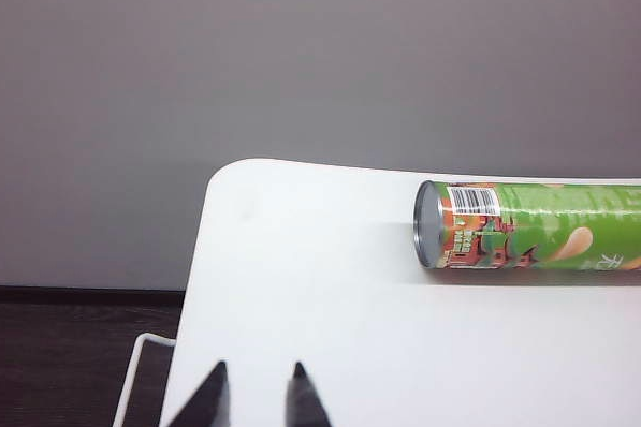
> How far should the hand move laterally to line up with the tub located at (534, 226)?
6.4 inches right.
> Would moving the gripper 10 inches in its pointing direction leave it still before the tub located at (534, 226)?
No.
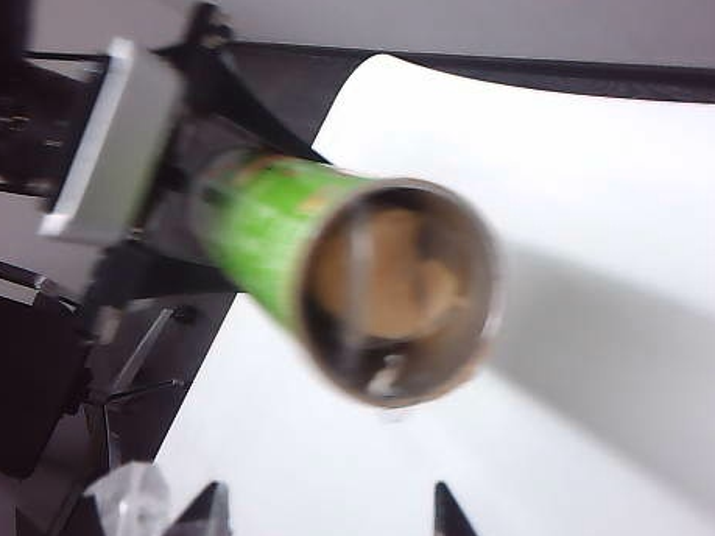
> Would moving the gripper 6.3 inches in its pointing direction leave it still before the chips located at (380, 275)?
No.
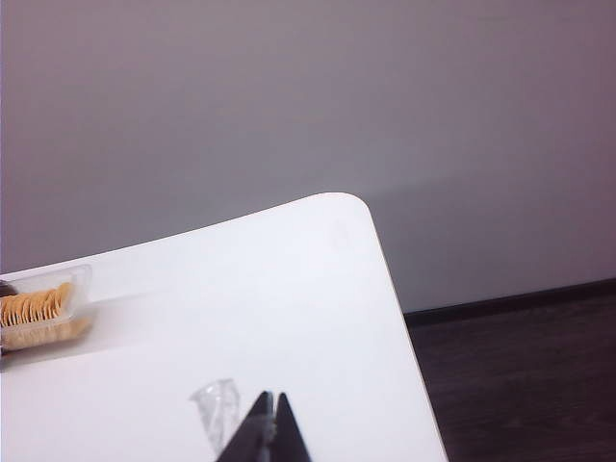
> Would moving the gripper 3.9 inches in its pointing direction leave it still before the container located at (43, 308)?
Yes.
